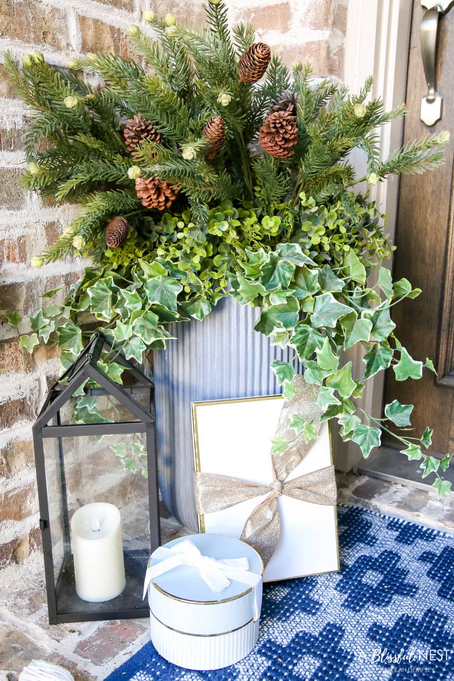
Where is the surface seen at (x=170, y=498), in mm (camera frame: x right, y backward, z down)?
(-108, -1063, 299)

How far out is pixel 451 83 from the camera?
1.16 m

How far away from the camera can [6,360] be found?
0.89 m

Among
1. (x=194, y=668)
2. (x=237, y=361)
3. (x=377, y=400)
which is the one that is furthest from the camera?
(x=377, y=400)

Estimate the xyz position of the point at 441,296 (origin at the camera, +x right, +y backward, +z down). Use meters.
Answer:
(0.48, -1.25, -0.10)

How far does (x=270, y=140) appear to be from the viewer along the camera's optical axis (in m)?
0.79

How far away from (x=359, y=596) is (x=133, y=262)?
66 centimetres

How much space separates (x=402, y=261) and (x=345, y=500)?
1.80 feet

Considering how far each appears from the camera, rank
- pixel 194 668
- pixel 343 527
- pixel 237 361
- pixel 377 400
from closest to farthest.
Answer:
pixel 194 668
pixel 237 361
pixel 343 527
pixel 377 400

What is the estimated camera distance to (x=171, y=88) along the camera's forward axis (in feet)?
2.83

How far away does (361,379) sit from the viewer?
1.26m

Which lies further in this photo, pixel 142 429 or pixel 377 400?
pixel 377 400

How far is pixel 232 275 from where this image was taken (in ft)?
2.75

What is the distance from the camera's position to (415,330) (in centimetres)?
130

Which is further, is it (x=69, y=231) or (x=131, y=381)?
(x=131, y=381)

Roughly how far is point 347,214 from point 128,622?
2.31 ft

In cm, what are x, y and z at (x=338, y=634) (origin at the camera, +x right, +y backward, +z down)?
(17, -84, 44)

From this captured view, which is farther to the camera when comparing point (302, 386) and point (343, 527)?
point (343, 527)

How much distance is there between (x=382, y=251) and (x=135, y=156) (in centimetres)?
41

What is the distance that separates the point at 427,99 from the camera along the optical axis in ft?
3.87

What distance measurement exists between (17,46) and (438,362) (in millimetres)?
1033

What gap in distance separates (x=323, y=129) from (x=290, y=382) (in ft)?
1.18

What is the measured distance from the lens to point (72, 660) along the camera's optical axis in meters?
0.79
